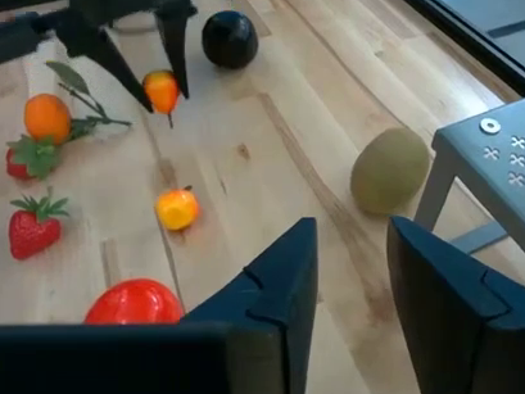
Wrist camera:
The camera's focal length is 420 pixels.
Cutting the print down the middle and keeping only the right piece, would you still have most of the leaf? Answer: no
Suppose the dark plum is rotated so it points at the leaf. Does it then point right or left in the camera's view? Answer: left
